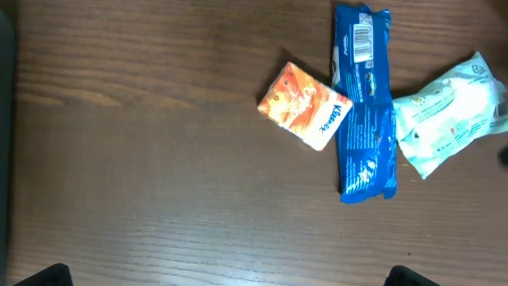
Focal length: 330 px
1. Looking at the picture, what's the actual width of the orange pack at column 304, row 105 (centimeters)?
5.1
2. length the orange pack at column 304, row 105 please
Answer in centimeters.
7.3
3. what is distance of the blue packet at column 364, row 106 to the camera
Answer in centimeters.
29.8
